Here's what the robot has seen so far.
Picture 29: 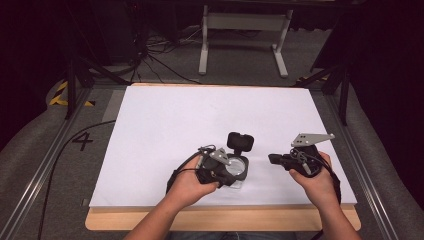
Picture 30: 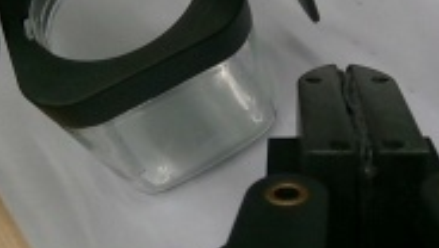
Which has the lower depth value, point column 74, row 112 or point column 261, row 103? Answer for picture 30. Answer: point column 74, row 112
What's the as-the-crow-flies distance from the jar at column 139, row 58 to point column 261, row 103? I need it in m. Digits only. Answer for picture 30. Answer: 0.071
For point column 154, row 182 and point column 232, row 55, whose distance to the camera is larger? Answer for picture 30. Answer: point column 154, row 182
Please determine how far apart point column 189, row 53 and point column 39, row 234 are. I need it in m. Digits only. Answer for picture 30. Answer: 0.128
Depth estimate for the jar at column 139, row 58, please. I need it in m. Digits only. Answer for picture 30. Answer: 0.155
